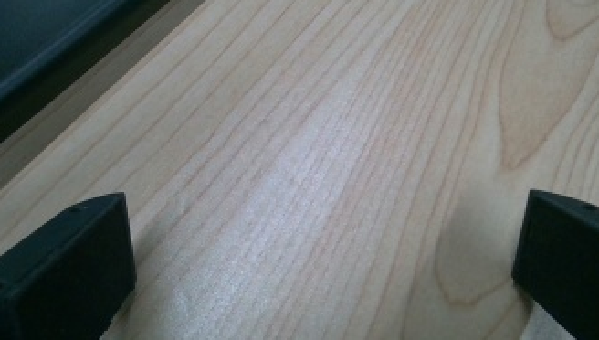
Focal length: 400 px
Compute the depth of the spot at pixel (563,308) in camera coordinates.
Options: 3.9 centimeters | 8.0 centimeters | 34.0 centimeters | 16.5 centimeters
8.0 centimeters
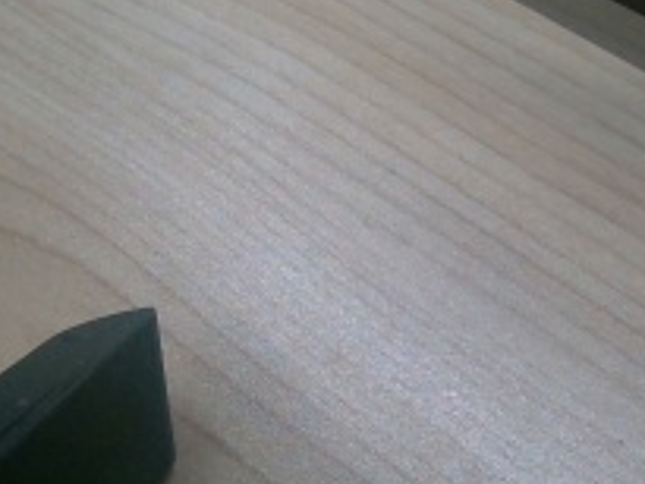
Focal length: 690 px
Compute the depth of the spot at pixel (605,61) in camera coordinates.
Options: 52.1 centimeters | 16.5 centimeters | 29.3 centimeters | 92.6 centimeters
16.5 centimeters
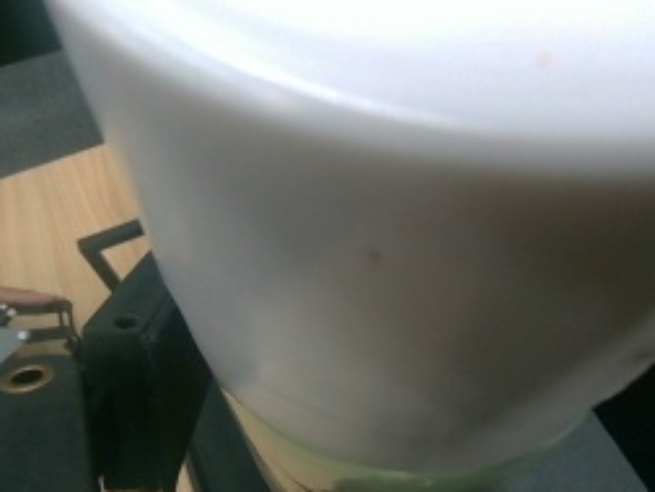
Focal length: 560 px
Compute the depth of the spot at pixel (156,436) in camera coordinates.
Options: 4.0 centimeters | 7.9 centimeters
7.9 centimeters
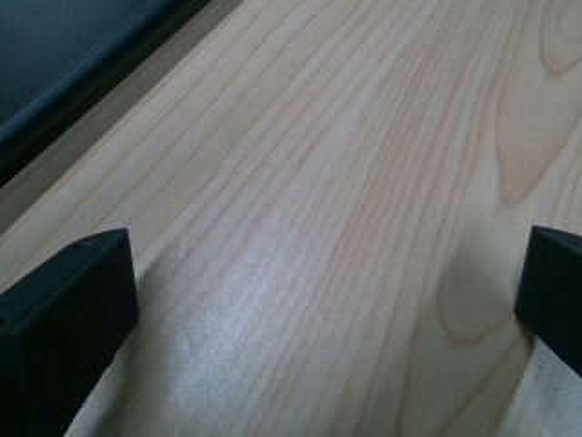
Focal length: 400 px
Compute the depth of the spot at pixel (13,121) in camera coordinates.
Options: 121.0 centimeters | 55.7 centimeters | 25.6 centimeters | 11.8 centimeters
11.8 centimeters
